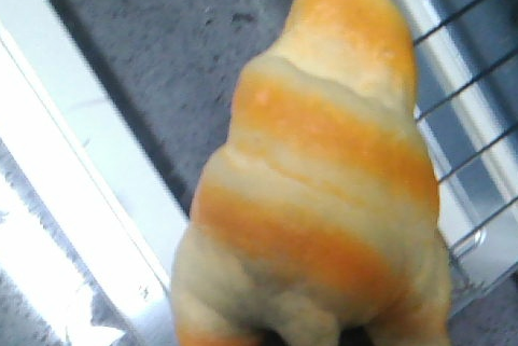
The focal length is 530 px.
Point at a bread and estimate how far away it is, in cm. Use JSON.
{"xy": [311, 240], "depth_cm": 10.5}
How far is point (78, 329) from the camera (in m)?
0.232
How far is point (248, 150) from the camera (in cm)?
11.5
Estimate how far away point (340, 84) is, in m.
0.119
